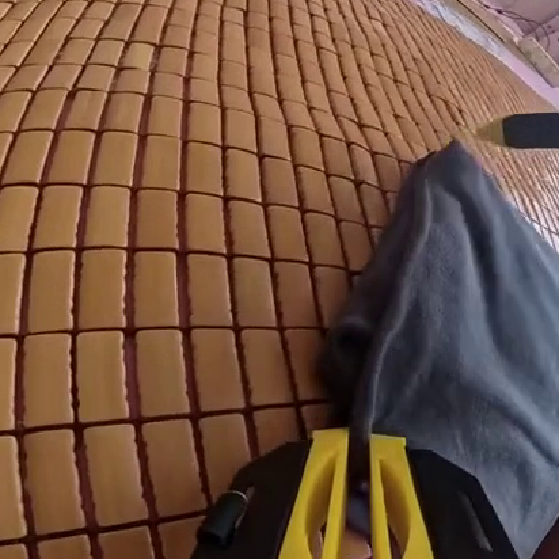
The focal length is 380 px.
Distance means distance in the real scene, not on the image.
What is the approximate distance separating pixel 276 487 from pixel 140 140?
0.623 feet

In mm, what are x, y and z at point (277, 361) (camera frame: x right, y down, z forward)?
(-1, 36, 170)

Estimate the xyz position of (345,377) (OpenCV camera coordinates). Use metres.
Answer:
(0.030, 0.045, 0.172)

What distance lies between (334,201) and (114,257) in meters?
0.128

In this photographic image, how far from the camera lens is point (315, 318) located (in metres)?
0.191

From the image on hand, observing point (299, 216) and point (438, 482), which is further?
point (299, 216)

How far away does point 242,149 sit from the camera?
229 millimetres

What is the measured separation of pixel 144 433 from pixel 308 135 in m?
0.207

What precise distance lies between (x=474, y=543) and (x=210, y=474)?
10.4cm

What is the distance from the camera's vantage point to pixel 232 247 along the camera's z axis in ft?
0.630

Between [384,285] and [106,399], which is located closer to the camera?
[106,399]

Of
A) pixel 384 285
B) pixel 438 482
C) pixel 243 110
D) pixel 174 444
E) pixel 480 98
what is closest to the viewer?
pixel 438 482

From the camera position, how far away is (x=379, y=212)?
249 millimetres

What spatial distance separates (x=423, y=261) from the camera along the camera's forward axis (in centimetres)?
19.5

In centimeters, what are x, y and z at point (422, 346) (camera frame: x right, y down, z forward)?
(6.7, 2.9, 17.1)

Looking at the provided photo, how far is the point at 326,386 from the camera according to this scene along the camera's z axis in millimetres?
174

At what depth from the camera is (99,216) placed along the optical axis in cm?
17.5

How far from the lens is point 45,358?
0.448 feet

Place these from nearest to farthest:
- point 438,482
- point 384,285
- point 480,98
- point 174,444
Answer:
1. point 438,482
2. point 174,444
3. point 384,285
4. point 480,98

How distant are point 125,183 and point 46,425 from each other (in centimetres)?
11.5

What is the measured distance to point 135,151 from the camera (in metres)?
0.200

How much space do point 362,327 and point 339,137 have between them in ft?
0.503

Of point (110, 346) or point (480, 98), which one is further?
point (480, 98)
